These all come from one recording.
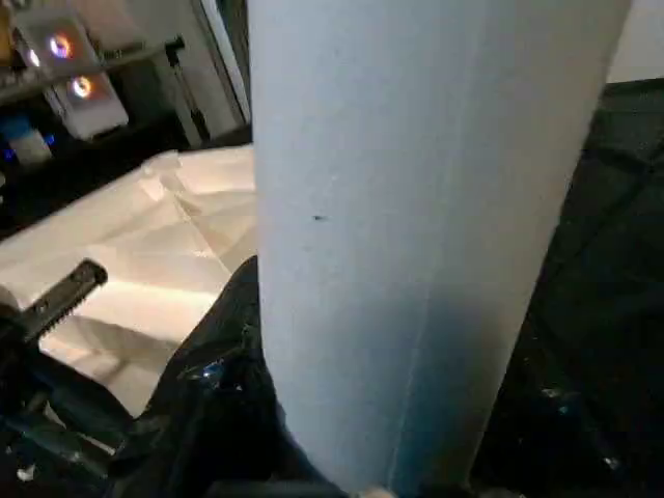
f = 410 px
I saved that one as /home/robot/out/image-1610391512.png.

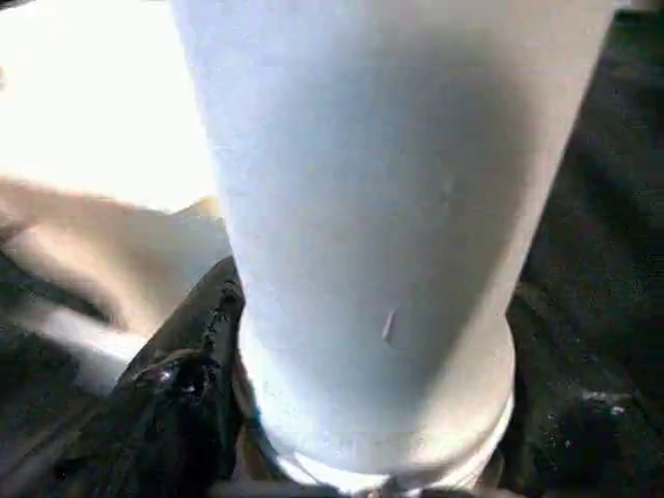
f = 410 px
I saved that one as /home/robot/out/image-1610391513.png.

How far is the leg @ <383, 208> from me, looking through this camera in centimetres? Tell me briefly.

The camera is 4.6 cm from the leg @ <383, 208>.

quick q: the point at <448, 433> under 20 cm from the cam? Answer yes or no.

Yes.

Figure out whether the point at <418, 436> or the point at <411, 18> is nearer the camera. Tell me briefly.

The point at <411, 18>.

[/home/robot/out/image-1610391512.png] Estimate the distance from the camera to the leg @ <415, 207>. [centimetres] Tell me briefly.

4.6 cm or so.

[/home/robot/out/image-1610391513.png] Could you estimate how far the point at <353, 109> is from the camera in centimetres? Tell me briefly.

Close to 4.1 cm.

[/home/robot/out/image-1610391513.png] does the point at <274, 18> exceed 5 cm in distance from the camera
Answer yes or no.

No.

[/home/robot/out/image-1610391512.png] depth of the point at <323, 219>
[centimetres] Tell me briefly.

Looks like 5.0 cm.

